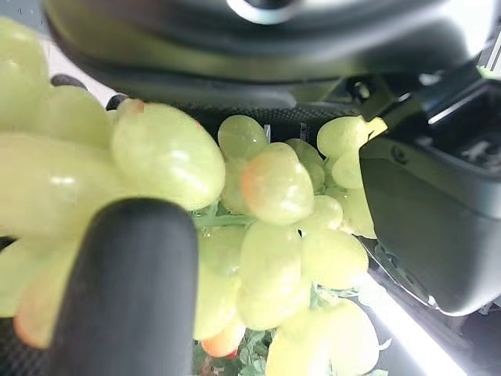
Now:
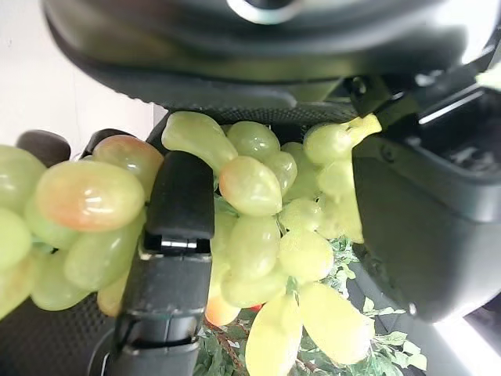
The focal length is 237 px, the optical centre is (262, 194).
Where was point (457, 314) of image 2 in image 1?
on the gripper
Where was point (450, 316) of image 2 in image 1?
on the gripper
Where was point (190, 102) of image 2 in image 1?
on the gripper
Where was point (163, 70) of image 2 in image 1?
on the gripper
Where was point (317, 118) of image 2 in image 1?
on the gripper
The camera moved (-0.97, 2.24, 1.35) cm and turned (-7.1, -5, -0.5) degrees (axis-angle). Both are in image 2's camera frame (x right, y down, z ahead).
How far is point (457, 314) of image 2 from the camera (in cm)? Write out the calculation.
Same point in image 1: it moves with the camera, so can't triangulate
Depth: about 6.2 cm
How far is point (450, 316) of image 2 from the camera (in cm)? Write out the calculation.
Same point in image 1: it moves with the camera, so can't triangulate
Depth: about 6.3 cm
